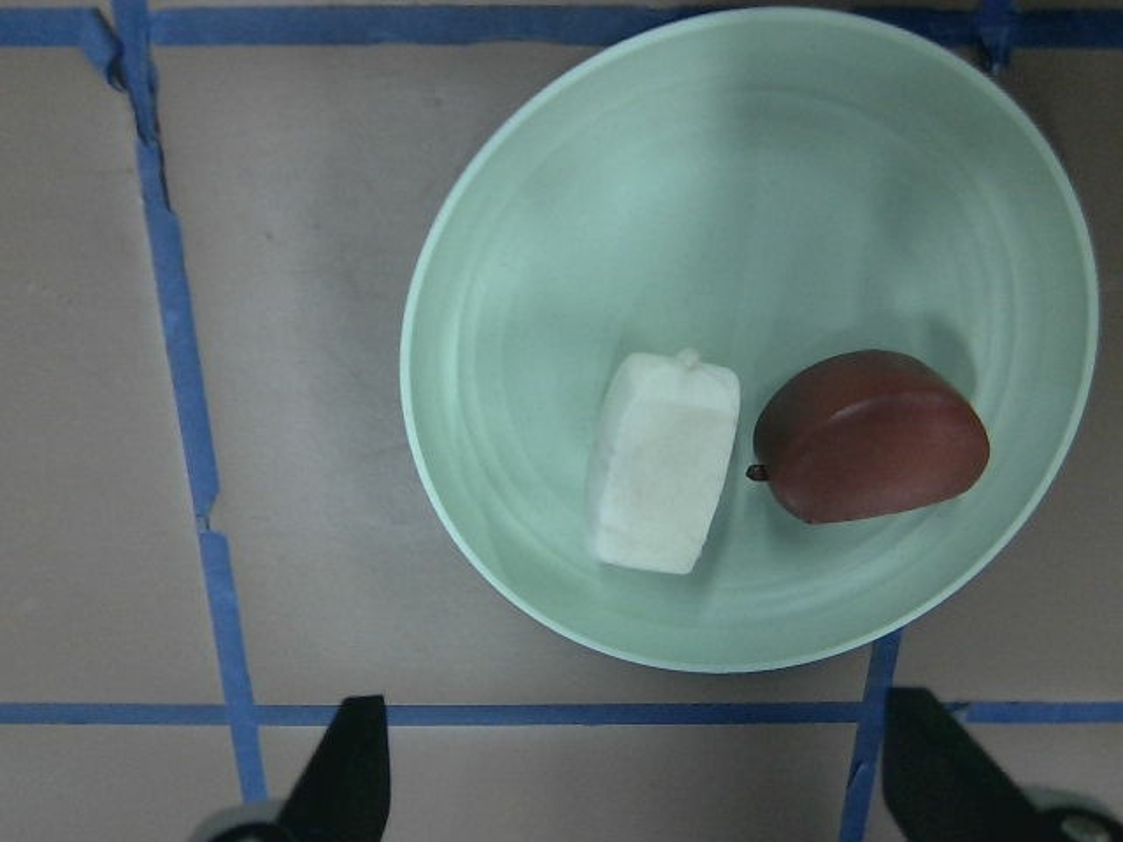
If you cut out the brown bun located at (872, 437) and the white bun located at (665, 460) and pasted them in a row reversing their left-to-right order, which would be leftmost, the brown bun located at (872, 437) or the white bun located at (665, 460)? The brown bun
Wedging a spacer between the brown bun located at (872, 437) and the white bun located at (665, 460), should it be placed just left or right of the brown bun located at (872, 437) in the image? Left
